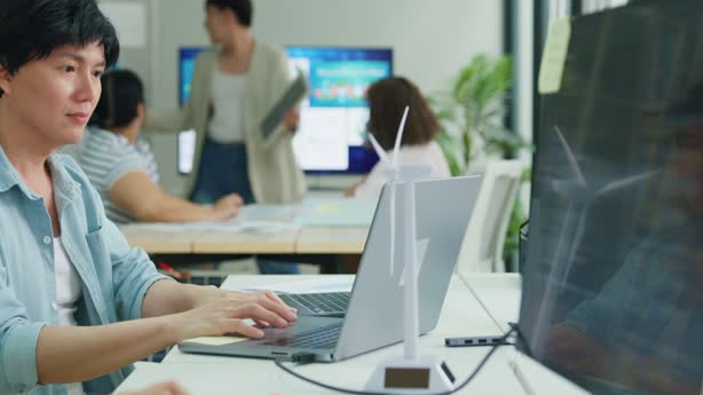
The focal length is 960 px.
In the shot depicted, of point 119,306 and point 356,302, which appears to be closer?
point 356,302

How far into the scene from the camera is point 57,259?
172 centimetres

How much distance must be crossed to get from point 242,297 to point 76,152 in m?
2.11

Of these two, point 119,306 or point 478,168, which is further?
point 478,168

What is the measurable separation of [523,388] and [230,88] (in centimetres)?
367

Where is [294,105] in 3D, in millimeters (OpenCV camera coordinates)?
(-254, -411, 4323)

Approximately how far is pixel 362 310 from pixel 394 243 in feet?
0.37

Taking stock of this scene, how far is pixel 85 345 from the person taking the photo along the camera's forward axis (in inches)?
56.1

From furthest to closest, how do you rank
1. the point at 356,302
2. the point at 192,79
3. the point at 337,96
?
the point at 337,96 → the point at 192,79 → the point at 356,302

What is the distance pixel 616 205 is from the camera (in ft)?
3.06

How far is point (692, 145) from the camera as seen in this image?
0.81 meters

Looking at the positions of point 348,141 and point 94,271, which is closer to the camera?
point 94,271

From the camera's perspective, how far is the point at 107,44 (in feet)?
5.51

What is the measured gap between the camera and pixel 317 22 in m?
6.76

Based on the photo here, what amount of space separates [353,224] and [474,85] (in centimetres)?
297

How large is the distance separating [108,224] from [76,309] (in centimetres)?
21

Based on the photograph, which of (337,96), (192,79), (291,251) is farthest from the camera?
(337,96)

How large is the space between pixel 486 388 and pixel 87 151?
7.56 ft

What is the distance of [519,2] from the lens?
649 centimetres

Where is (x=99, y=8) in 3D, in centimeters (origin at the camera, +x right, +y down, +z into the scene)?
(-44, -33, 165)

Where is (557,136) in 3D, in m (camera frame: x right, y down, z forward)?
(0.23, -0.07, 1.08)

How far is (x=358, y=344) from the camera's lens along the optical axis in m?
1.41

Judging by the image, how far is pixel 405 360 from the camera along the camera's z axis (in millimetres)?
1239
